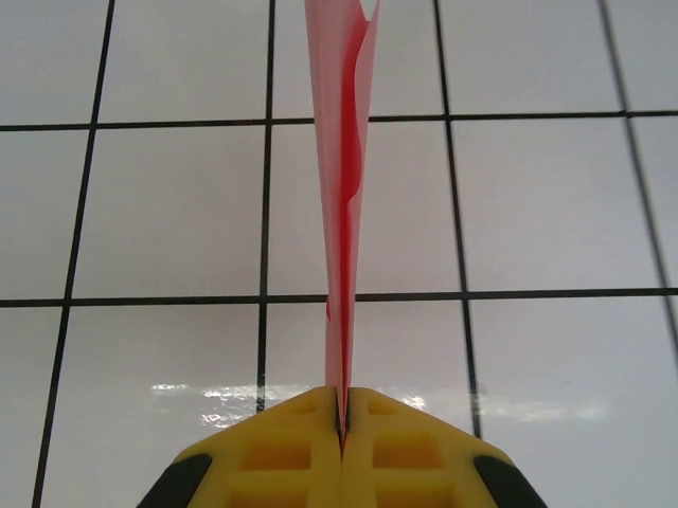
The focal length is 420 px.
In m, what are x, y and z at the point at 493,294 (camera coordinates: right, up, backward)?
(0.077, -0.019, -0.206)

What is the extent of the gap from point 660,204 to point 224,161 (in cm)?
23.3

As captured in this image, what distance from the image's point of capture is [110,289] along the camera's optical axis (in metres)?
0.21

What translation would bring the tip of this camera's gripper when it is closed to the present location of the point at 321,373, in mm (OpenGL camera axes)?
(-9, -21, -105)

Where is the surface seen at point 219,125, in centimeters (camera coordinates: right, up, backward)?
(-6.6, 7.4, -23.4)

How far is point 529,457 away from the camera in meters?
0.19

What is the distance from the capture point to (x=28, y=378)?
20.1cm

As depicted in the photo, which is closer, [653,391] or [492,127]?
[653,391]

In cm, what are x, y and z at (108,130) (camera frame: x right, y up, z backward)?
(-12.9, 7.1, -23.5)

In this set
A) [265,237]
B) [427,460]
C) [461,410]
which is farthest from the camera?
[265,237]

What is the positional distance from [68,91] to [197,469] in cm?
26.0

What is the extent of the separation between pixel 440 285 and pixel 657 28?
8.11 inches

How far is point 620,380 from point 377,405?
0.17m

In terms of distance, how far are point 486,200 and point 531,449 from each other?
12.1 cm

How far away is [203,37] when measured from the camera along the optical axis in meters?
0.25

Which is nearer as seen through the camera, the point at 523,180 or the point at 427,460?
the point at 427,460

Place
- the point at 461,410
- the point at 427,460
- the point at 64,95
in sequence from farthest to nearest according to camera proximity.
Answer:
the point at 64,95 → the point at 461,410 → the point at 427,460

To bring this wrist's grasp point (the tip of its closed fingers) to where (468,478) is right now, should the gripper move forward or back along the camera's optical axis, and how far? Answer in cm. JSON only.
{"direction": "back", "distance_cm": 3.5}

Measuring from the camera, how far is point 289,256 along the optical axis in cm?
21.4

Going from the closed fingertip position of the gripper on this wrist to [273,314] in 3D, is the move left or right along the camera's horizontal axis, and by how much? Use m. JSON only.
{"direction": "left", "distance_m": 0.032}

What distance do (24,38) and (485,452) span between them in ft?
1.07

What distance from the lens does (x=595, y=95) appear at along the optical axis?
0.23 meters

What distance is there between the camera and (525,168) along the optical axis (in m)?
0.22

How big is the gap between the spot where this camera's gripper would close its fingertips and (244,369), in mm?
117

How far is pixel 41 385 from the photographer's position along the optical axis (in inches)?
7.85

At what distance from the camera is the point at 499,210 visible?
21.8 cm

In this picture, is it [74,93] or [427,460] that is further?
[74,93]
